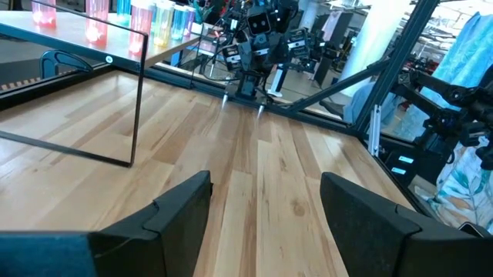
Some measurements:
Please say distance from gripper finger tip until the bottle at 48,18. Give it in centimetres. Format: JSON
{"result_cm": 36.9}
